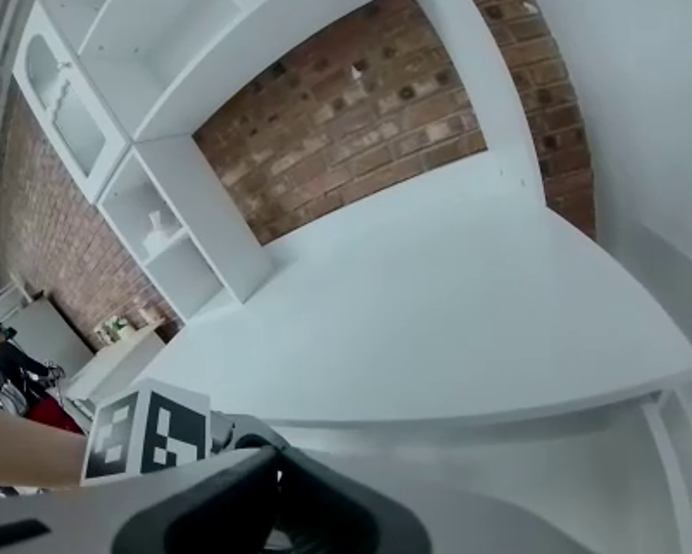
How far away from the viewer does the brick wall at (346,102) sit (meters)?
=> 0.685 m
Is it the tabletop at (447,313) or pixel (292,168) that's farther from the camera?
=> pixel (292,168)
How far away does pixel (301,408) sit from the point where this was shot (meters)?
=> 0.280 m
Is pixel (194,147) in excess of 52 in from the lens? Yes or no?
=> no
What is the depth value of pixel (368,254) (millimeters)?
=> 599 mm
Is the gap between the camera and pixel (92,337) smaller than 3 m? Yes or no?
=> yes
